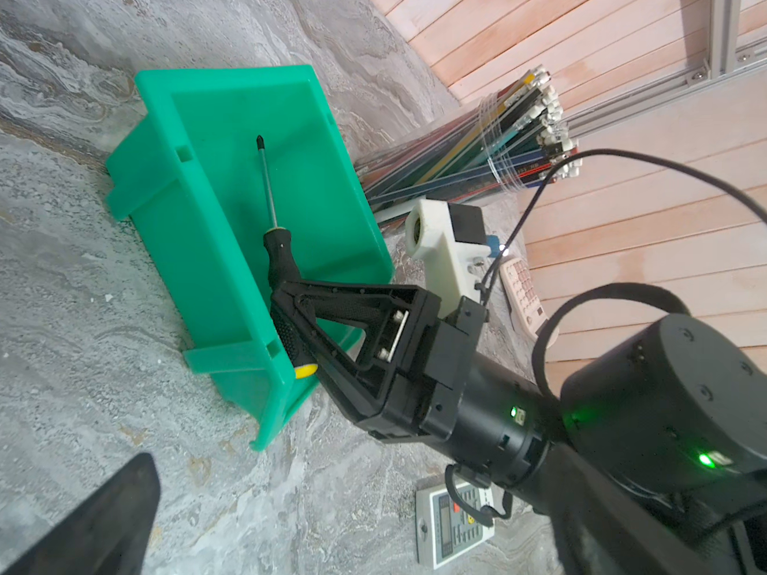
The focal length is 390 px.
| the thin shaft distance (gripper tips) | 20.1 cm. |
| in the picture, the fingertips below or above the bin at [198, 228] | Below. |
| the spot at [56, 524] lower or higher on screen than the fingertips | Lower. |
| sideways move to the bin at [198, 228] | 7.2 cm to the left. |
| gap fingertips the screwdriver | 14.0 cm. |
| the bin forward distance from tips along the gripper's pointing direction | 10.2 cm. |
